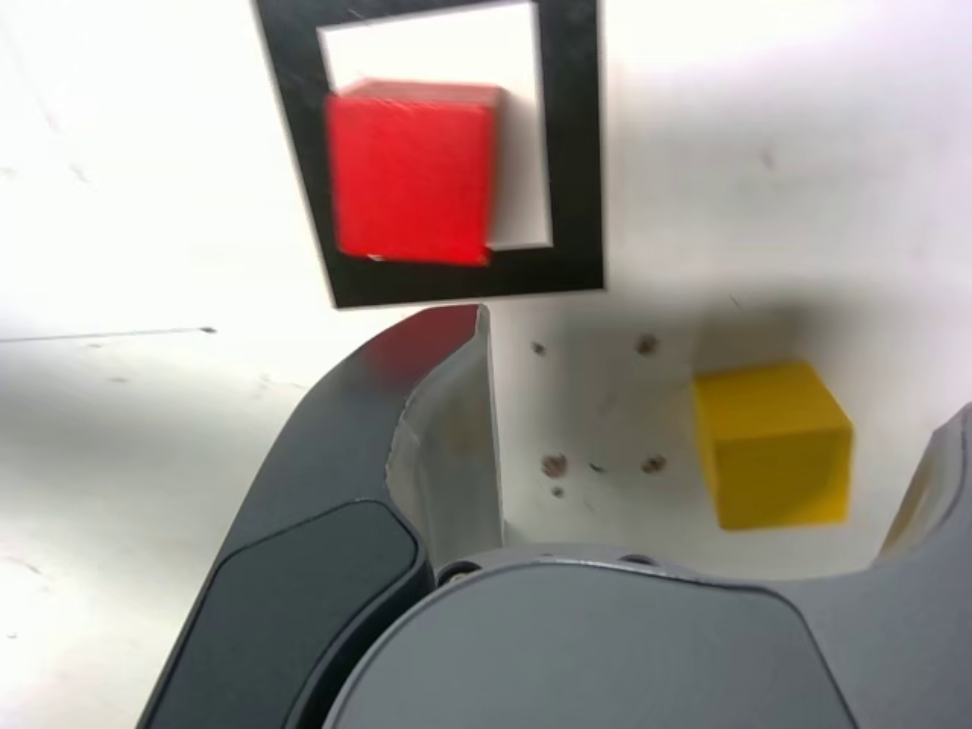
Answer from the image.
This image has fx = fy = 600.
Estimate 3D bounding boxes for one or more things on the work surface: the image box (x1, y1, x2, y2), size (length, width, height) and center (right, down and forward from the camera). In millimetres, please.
1. red cube: [327, 80, 501, 266]; [41, 41, 42]; [-17, -57, 166] mm
2. yellow cube: [693, 361, 852, 530]; [42, 37, 42]; [94, 26, 204] mm

